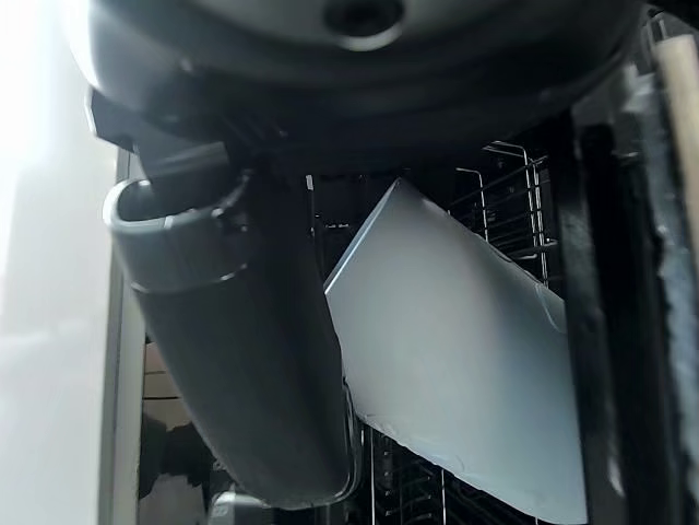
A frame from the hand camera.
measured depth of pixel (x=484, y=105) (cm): 5.2
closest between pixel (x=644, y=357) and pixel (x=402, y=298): pixel (x=644, y=357)
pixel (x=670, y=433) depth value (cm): 7.5
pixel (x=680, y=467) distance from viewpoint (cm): 7.3
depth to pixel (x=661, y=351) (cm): 7.3
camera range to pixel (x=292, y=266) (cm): 6.4
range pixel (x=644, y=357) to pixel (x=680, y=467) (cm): 2.7
